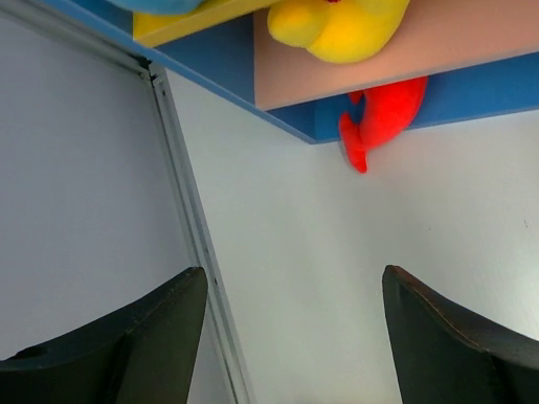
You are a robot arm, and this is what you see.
Suppose the lens faces north horizontally: is the red toy at (392, 104) more to the west or east of the image centre?

east

Moving your eyes upward from the bottom of the picture, which do you hit first: the red toy at (392, 104) or the yellow toy at (343, 22)?

the red toy

